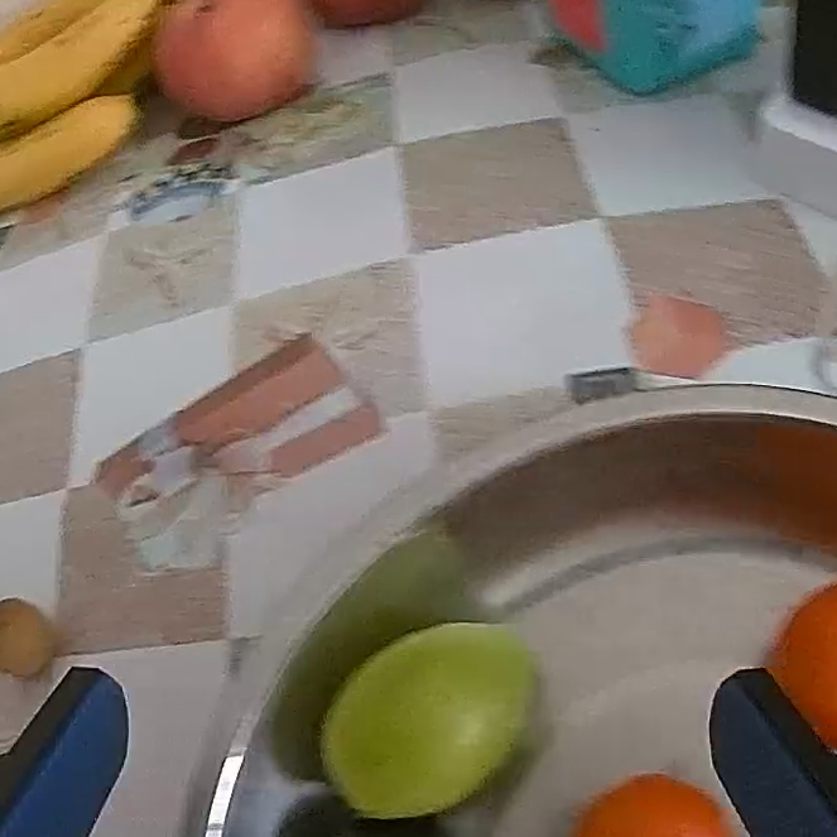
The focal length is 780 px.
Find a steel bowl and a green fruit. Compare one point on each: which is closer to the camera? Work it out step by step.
Steel bowl: at (644, 539), depth ≈ 19.3 cm
Green fruit: at (433, 710), depth ≈ 16.2 cm
Comparison: 16.2 < 19.3
Closer: green fruit
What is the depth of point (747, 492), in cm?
18.3
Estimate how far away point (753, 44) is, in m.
0.270
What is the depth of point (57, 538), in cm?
25.0
